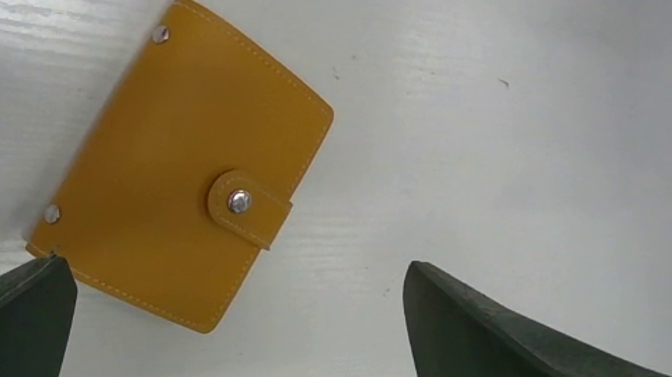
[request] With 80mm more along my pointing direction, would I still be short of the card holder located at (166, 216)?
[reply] nope
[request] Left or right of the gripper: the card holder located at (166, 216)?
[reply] left
